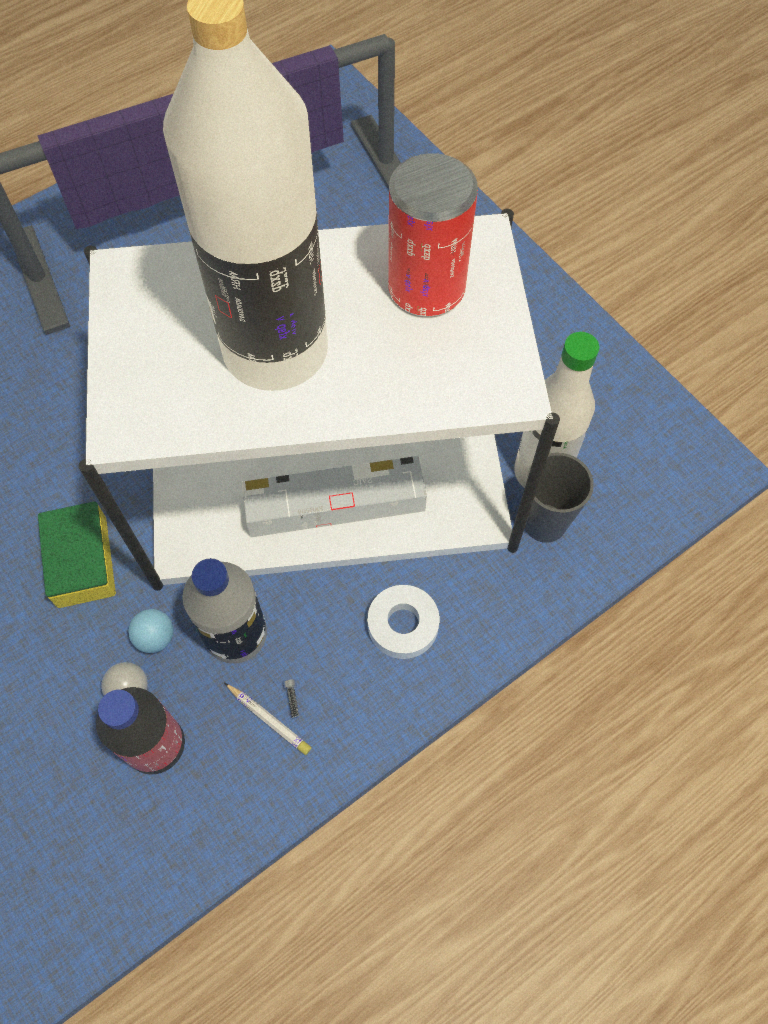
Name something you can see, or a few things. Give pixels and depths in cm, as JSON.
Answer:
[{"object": "sponge", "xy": [76, 555], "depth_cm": 95.1}]

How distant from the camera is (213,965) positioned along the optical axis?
156.3cm

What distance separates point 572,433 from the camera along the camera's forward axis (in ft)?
2.975

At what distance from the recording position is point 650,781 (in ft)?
5.542

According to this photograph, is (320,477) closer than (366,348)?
No

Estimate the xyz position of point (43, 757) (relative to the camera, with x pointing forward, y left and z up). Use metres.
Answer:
(0.905, 0.323, -0.233)

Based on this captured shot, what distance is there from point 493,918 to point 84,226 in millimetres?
1242

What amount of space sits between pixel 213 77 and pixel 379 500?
0.498 m

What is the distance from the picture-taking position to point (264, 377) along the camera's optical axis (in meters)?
0.754

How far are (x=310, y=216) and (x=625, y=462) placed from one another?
53.4 centimetres

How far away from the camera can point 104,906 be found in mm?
849

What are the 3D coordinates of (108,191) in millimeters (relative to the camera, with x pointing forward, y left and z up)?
(1054, 305, 354)

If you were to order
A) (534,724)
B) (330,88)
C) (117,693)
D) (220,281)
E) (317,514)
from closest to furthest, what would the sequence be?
(220,281) < (117,693) < (317,514) < (330,88) < (534,724)

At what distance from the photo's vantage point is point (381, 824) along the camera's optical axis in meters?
1.658

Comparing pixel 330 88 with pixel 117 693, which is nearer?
pixel 117 693

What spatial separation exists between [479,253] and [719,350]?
1414mm

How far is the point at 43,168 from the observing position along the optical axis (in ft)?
7.560

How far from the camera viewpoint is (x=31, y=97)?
2406mm
